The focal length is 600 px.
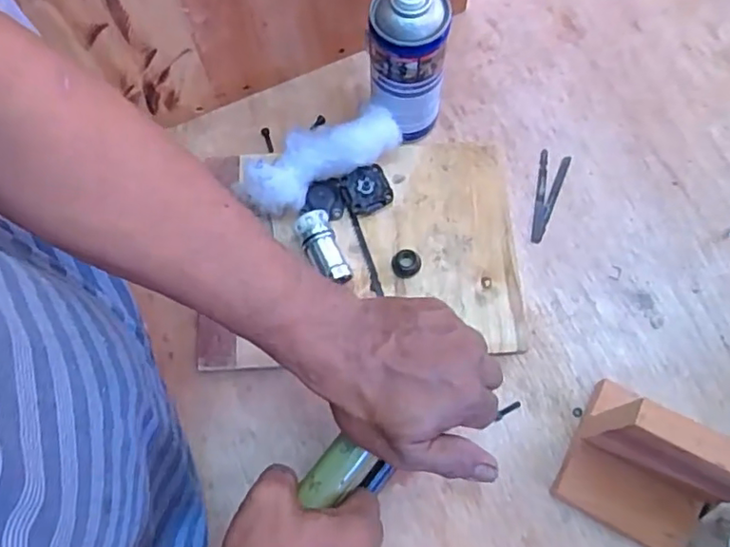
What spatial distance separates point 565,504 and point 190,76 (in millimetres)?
490

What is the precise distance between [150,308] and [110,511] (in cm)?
27.3

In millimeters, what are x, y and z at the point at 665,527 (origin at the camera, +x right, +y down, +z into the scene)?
(227, 192, 451)

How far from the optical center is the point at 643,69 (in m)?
0.601

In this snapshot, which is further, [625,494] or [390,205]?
[390,205]

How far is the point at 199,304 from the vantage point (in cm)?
32.4

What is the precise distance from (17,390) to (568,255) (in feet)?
1.486

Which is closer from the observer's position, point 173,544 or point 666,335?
point 173,544

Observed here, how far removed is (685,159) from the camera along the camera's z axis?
56.9 cm

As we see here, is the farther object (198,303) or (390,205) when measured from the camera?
(390,205)

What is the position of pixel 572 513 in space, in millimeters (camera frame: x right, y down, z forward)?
(165, 190, 475)

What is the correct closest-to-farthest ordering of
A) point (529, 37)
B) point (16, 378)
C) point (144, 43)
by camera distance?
point (16, 378), point (144, 43), point (529, 37)

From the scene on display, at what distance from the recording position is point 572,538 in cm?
46.9

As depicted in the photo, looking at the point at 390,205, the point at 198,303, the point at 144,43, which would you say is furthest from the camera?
the point at 390,205

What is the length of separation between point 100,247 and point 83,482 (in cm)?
11.1

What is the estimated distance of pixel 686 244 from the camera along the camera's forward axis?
21.41 inches

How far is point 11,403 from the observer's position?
22.7 centimetres

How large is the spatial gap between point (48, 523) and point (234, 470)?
0.264m

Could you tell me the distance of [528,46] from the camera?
0.616m

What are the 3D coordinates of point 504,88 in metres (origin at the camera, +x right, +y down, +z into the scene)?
(0.139, -0.185, 0.598)

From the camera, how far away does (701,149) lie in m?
0.572

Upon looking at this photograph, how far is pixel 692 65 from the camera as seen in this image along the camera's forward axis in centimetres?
60.0

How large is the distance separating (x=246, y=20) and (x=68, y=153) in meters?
0.297
